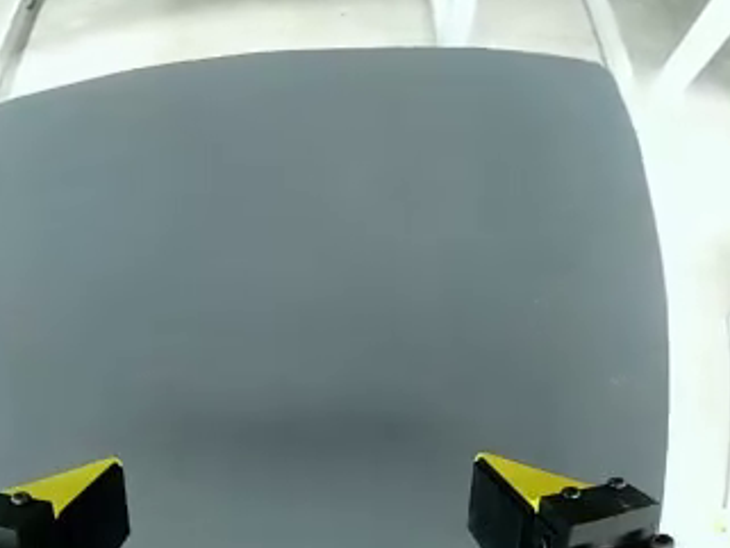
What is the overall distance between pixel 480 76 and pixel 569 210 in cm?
10.8

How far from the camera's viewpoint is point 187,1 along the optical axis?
49.45 inches

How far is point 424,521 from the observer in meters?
0.244

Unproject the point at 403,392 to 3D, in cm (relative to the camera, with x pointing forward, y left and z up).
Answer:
(26.1, -2.2, -6.5)

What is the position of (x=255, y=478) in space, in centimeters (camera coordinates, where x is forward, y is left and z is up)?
(25.1, 6.0, -11.7)

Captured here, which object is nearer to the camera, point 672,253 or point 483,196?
point 483,196

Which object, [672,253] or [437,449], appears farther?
[672,253]

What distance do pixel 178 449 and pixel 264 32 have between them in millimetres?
1239

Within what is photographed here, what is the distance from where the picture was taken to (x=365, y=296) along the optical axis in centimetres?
27.3

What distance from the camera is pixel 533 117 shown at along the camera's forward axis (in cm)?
29.6

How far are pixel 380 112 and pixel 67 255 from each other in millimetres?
234

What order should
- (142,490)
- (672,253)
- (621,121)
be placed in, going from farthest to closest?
(672,253) > (621,121) > (142,490)

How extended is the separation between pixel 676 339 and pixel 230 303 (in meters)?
1.093

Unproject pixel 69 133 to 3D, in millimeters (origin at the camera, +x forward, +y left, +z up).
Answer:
(307, 223, 112)

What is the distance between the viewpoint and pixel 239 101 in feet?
1.001

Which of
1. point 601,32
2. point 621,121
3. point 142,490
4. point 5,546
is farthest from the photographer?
point 601,32

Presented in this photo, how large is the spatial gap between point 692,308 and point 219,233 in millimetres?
1145

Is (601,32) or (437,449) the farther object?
(601,32)

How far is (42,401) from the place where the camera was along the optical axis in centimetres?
26.1

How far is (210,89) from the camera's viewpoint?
12.14 inches

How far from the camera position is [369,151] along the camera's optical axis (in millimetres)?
293

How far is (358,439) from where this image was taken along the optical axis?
0.255 m

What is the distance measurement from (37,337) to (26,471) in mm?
97
